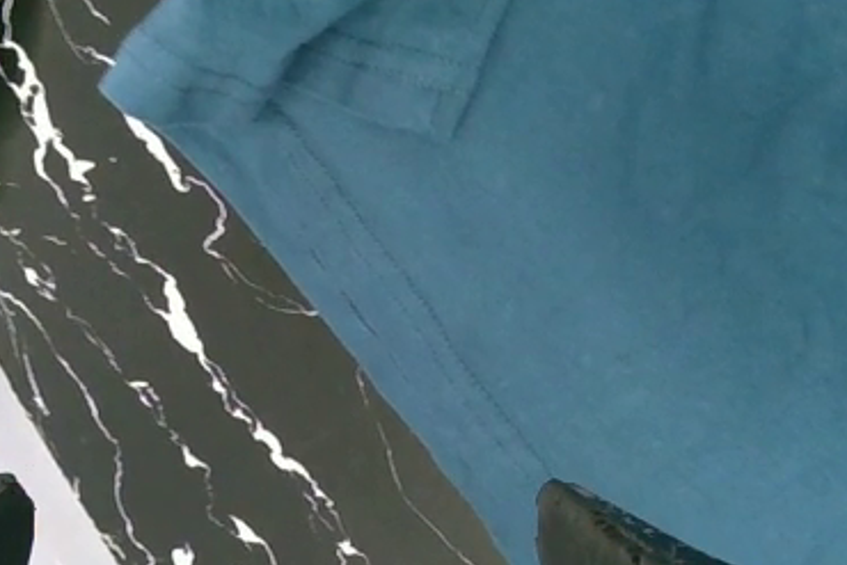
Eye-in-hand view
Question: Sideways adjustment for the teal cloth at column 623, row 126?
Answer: right: 3.1 inches

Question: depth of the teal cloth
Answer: 8.2 inches

